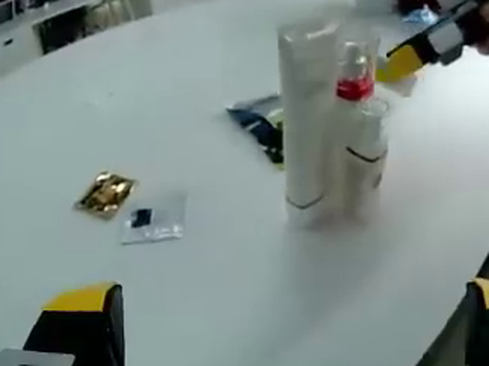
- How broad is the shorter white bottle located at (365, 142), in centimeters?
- 3.4 centimeters
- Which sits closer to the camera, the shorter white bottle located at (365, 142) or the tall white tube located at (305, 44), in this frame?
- the tall white tube
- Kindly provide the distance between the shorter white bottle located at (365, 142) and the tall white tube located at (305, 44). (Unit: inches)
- 3.6 inches
